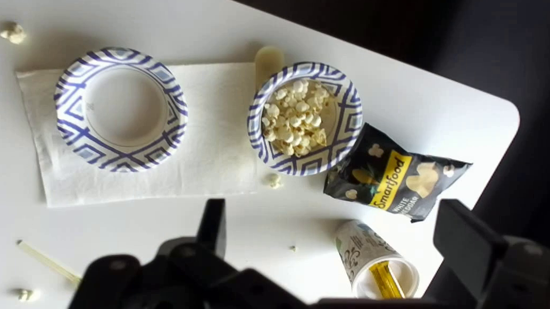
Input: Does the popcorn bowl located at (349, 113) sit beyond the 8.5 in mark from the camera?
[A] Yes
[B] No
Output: [A] Yes
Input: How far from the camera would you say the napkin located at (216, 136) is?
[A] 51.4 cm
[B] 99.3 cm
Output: [A] 51.4 cm
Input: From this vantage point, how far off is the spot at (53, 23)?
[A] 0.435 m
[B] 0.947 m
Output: [A] 0.435 m
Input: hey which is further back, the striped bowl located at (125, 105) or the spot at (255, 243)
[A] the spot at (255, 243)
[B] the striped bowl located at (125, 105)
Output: [A] the spot at (255, 243)
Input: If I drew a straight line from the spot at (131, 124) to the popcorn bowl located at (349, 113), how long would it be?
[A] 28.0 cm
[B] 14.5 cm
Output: [A] 28.0 cm
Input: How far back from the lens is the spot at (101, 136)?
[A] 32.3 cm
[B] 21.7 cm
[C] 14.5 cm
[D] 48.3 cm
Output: [D] 48.3 cm
